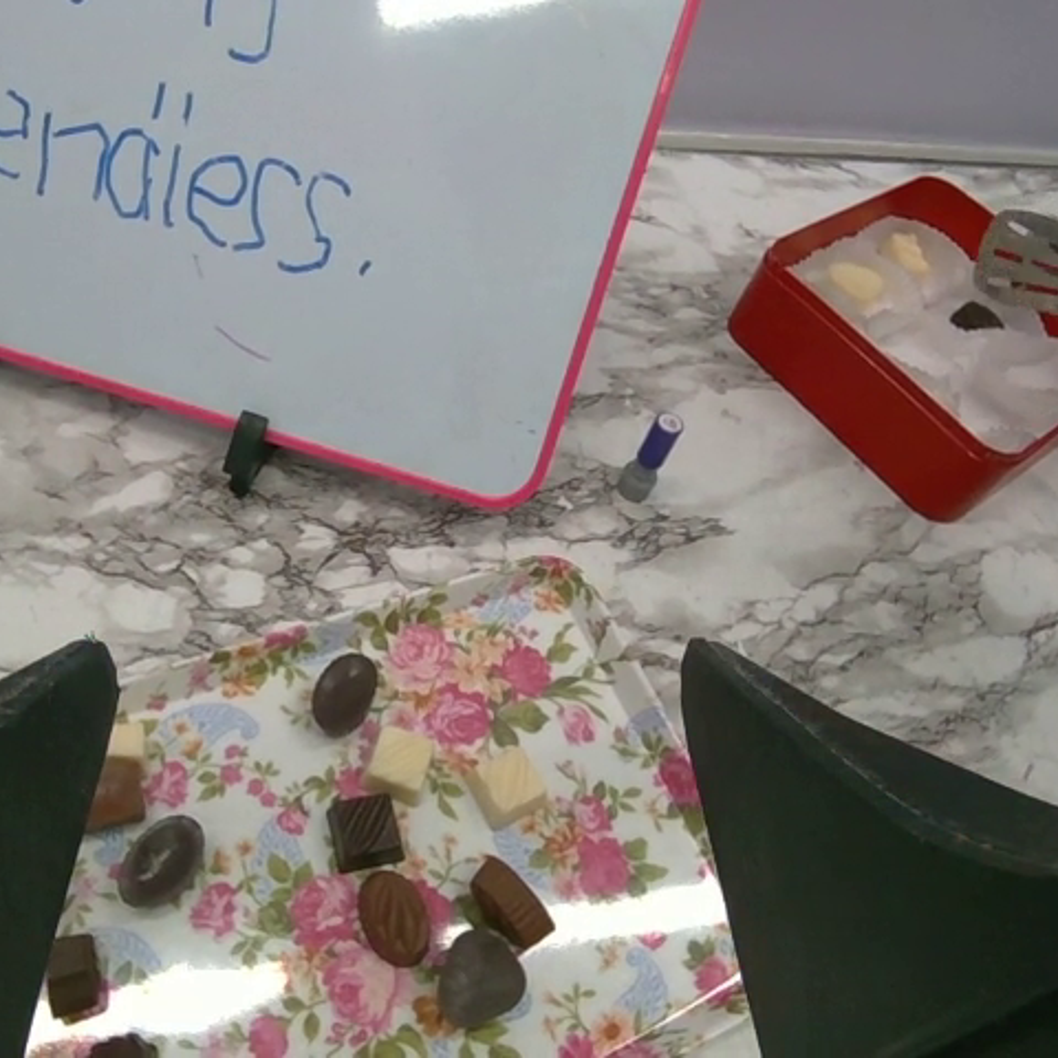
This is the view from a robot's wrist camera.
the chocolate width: 2.6 cm
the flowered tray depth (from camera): 39.1 cm
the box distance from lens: 60.9 cm
